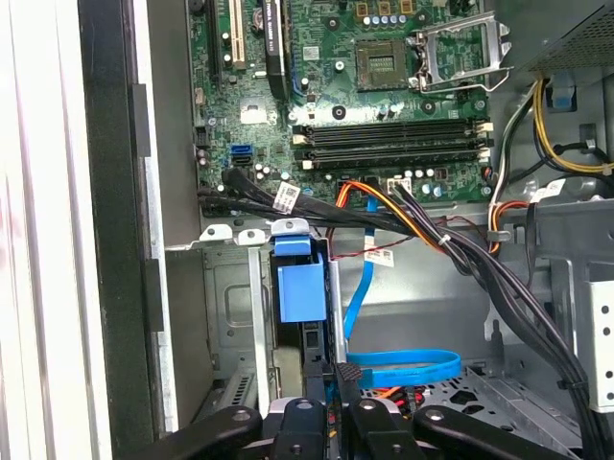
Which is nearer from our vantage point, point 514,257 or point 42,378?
point 42,378

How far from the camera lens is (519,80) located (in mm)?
303

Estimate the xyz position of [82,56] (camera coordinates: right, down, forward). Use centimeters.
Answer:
(-9.3, -7.5, 15.7)

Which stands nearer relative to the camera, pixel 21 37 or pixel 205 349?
pixel 21 37

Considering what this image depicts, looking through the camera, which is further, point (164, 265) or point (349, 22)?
point (349, 22)

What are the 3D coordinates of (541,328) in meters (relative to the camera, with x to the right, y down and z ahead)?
(0.139, 0.055, 0.221)

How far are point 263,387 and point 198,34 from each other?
0.282m

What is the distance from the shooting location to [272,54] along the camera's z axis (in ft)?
0.806

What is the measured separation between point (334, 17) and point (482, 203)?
0.199 m

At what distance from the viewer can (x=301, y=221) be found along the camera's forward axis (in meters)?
0.174

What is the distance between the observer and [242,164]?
311 millimetres

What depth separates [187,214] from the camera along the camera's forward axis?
272 millimetres

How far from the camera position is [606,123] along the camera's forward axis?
12.88 inches

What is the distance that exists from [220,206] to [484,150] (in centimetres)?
21.2

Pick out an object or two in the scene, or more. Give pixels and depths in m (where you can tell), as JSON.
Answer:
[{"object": "disk", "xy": [299, 287], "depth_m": 0.175}, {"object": "flat blue data cable", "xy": [402, 366]}]

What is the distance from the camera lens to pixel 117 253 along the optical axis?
0.158 m

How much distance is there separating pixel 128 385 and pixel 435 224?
20.7cm

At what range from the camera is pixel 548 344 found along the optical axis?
0.208m
